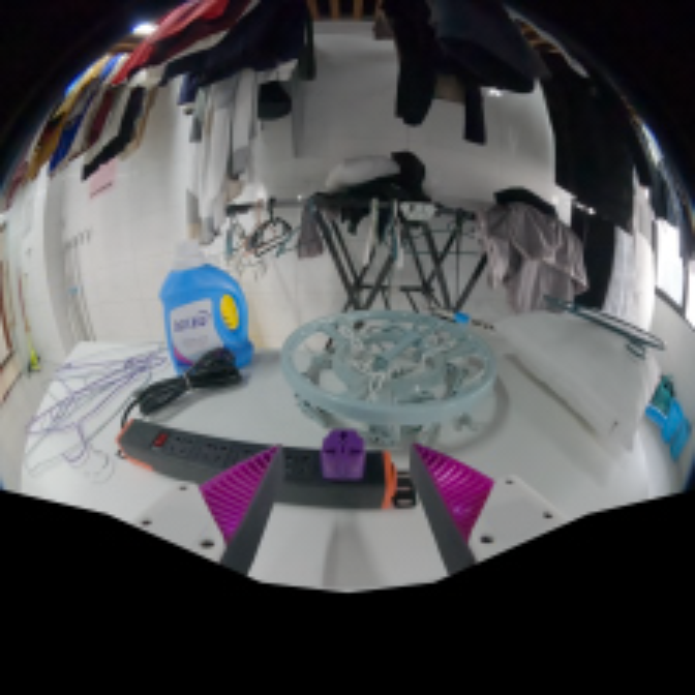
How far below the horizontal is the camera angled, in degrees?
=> 28
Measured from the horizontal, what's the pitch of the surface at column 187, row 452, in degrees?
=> 1
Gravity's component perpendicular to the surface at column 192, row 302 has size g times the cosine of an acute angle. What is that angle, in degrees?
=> 88
